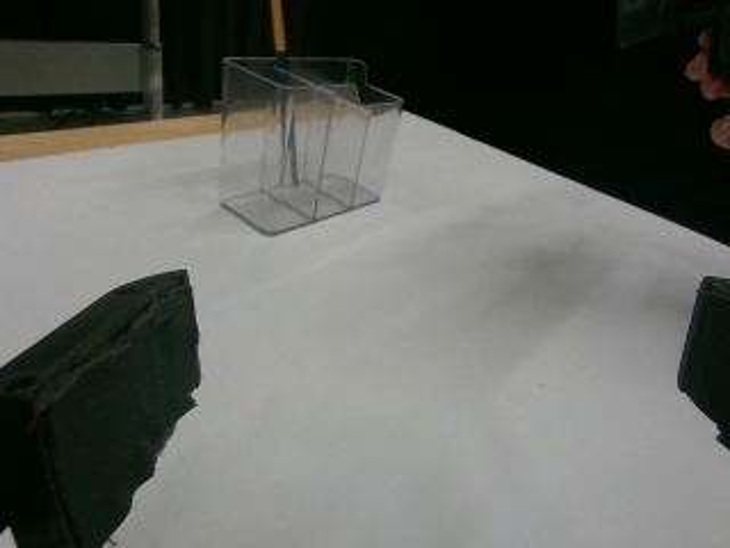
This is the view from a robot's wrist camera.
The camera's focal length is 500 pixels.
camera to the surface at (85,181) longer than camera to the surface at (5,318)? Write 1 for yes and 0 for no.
1
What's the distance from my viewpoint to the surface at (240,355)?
24.6 centimetres
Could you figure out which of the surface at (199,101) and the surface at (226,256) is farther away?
the surface at (199,101)
